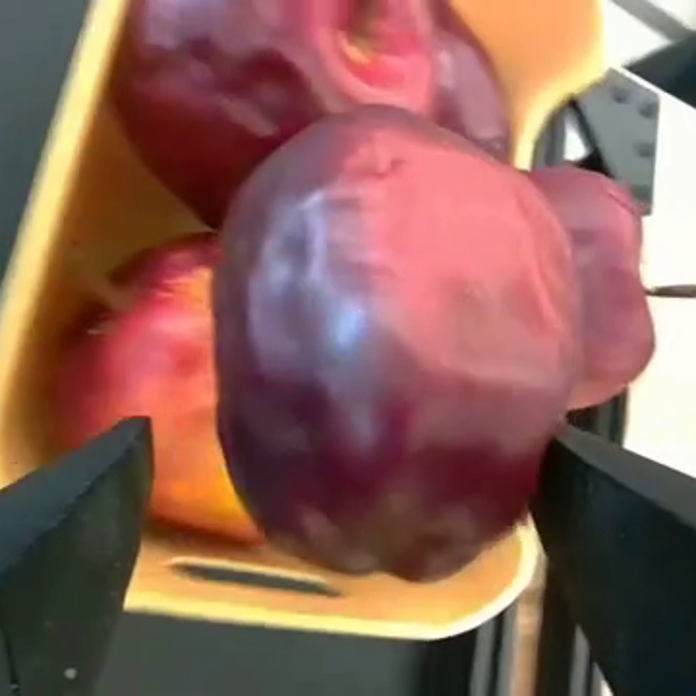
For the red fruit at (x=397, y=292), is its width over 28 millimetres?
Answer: Yes.
